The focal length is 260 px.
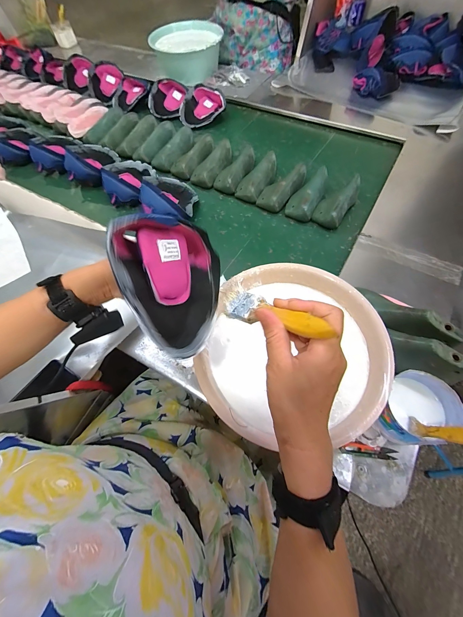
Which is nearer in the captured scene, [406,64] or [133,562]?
[133,562]

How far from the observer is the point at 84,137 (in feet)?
3.202

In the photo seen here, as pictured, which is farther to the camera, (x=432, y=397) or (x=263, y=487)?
(x=263, y=487)

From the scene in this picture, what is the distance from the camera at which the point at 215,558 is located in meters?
0.350

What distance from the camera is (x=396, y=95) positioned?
0.978 m

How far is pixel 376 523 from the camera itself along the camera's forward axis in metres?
0.950

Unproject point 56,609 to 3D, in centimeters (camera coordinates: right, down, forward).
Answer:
(-10.4, 18.0, 15.3)

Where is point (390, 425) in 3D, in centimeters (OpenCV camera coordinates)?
(24.7, 18.2, 39.8)

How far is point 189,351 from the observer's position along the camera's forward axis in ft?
1.040

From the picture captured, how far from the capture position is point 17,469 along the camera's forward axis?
0.708ft

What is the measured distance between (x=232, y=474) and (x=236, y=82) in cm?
146.1

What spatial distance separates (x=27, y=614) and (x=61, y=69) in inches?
75.55

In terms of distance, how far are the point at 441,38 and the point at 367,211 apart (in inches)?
37.71

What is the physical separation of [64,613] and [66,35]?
2283mm

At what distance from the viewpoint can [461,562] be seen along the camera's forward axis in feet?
2.912

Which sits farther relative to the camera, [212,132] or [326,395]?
[212,132]

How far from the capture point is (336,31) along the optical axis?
3.721ft

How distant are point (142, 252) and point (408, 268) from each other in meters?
0.621

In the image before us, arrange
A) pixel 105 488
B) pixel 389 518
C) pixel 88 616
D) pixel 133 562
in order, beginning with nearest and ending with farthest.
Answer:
pixel 88 616, pixel 133 562, pixel 105 488, pixel 389 518

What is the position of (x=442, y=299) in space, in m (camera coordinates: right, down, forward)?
(0.465, -0.021, 0.566)

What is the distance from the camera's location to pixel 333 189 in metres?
0.804

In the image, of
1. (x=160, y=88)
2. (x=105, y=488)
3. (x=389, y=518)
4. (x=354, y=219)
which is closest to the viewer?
(x=105, y=488)

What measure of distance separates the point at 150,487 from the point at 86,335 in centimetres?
21.4
